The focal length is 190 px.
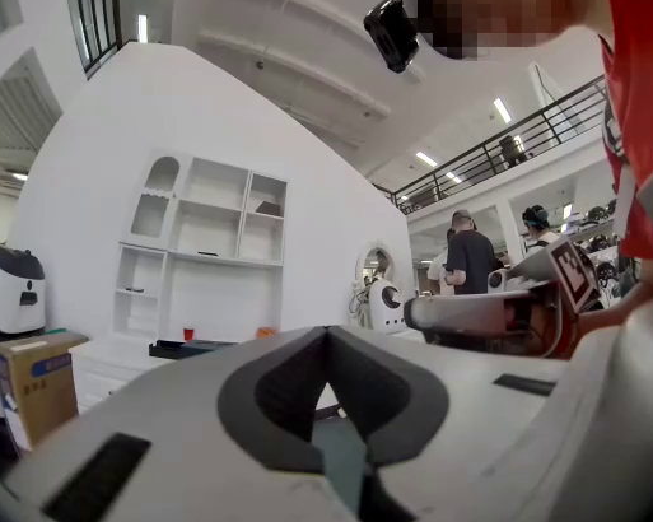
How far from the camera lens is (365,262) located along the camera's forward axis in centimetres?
187.5

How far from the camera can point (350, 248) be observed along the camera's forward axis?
183.7cm

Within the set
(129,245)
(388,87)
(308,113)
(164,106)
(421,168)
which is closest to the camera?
(129,245)

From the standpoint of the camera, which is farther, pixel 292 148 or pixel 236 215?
pixel 292 148

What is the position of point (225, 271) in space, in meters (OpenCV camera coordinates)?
(-0.687, 0.086, 1.220)

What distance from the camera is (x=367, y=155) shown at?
577.0cm

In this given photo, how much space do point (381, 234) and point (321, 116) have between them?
4459 millimetres

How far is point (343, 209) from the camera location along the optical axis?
186.1 cm

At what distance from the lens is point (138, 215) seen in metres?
0.761

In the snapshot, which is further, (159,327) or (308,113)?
(308,113)

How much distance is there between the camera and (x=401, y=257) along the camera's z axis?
2256mm

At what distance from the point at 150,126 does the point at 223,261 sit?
4.338 feet

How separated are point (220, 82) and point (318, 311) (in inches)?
96.99

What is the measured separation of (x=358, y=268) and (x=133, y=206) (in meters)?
1.790

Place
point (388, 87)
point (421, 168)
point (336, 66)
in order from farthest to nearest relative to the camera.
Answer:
point (421, 168)
point (388, 87)
point (336, 66)

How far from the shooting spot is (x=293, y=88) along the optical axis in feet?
11.558

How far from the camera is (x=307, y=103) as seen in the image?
4.006 meters

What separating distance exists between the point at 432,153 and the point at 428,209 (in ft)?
9.188

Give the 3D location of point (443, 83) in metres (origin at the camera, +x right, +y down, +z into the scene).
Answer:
(2.971, -4.152, 3.140)

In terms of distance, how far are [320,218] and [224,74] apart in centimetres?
193.0

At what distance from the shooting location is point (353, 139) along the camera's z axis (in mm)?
5220

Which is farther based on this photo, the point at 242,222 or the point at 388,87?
the point at 388,87

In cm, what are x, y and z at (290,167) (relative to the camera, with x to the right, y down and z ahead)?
(-32.0, -85.9, 161.0)
